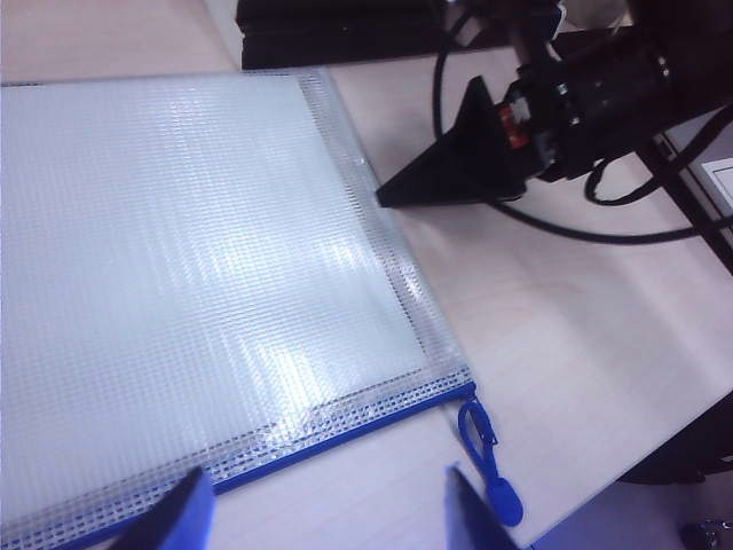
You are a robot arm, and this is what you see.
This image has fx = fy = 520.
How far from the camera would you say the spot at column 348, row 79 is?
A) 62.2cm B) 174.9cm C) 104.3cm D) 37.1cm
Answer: D
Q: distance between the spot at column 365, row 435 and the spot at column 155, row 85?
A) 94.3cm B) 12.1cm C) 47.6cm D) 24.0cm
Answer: D
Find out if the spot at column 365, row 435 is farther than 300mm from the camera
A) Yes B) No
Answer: B
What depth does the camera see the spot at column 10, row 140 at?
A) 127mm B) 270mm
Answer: B
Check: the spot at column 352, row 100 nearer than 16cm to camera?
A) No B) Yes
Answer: A
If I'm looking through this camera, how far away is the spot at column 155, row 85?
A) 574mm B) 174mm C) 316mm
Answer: C
